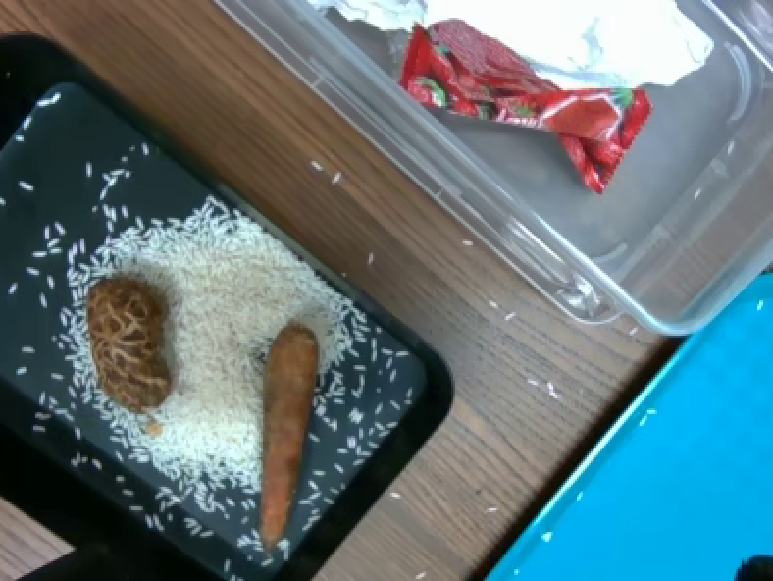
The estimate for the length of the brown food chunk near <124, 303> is 6.7 centimeters.
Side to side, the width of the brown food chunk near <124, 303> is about 3.2 centimeters.
